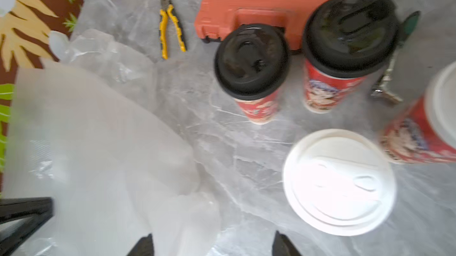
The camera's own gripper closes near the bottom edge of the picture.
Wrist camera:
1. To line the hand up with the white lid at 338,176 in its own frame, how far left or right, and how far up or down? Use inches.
Shift 4.4 inches right and 1.3 inches down.
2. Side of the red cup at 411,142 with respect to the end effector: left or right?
Hmm, right.
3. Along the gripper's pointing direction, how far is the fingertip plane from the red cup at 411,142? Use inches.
5.8 inches or so.
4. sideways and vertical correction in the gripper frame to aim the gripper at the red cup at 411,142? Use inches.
Go 8.9 inches right and 1.4 inches down.
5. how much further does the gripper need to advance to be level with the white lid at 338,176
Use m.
Approximately 0.088 meters.
